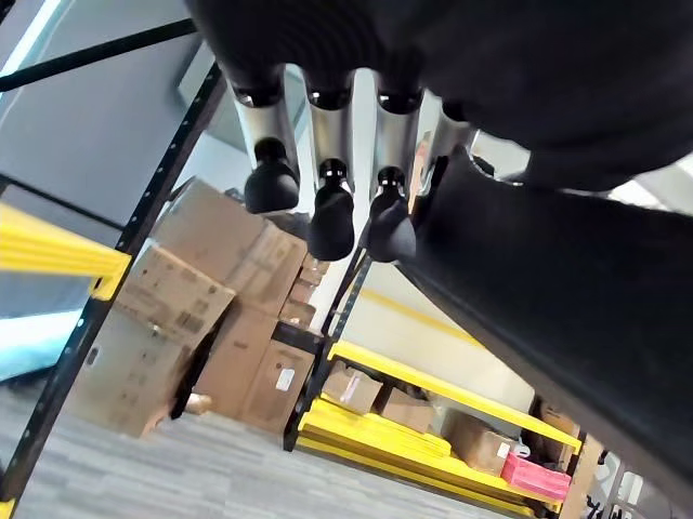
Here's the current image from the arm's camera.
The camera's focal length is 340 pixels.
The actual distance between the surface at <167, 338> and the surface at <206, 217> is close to 0.438 m.
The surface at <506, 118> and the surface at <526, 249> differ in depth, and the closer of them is the surface at <506, 118>.
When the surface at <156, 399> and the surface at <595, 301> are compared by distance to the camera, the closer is the surface at <595, 301>.
